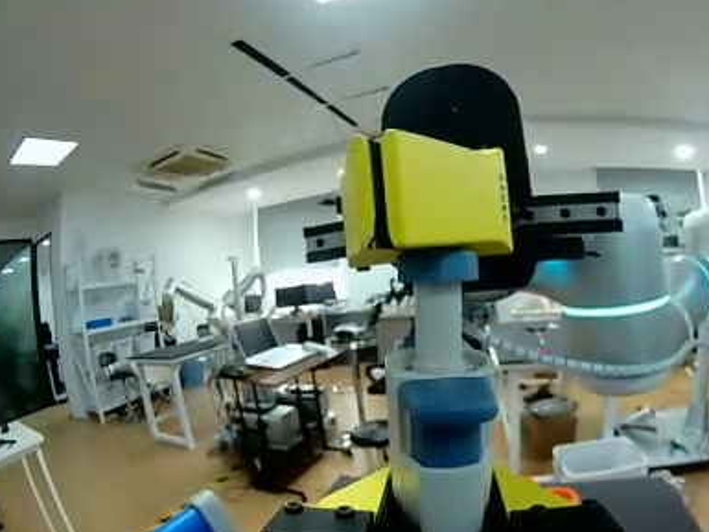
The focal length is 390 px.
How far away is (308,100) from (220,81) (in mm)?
776

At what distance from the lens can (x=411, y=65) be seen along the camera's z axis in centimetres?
247.5

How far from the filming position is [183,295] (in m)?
2.605

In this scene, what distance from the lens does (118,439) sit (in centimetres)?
290.7

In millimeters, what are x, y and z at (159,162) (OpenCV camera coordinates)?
(-2109, -1138, 3704)

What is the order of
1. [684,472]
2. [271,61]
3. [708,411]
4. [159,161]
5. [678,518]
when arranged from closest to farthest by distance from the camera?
1. [678,518]
2. [684,472]
3. [708,411]
4. [271,61]
5. [159,161]

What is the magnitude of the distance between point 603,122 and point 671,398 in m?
2.653

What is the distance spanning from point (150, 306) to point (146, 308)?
0.061 meters

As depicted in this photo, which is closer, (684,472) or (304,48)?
(684,472)

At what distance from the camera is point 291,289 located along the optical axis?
6009 mm

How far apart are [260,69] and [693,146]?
14.355ft

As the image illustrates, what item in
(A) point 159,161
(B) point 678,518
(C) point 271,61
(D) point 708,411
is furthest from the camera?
(A) point 159,161

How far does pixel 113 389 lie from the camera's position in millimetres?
3658

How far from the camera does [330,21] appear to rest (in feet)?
6.257

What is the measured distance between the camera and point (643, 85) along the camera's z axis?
224.6 centimetres

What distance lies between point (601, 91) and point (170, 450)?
456.2 cm

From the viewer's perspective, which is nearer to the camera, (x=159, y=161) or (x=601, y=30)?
(x=601, y=30)

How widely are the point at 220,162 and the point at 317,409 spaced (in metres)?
2.920

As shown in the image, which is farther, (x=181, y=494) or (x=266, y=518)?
(x=181, y=494)

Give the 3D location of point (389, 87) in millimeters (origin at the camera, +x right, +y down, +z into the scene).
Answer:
(207, -1394, 2816)

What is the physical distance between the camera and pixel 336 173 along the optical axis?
5.006 m

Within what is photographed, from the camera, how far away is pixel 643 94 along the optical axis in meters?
2.397

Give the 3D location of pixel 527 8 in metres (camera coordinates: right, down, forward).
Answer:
(0.839, -1.490, 1.681)
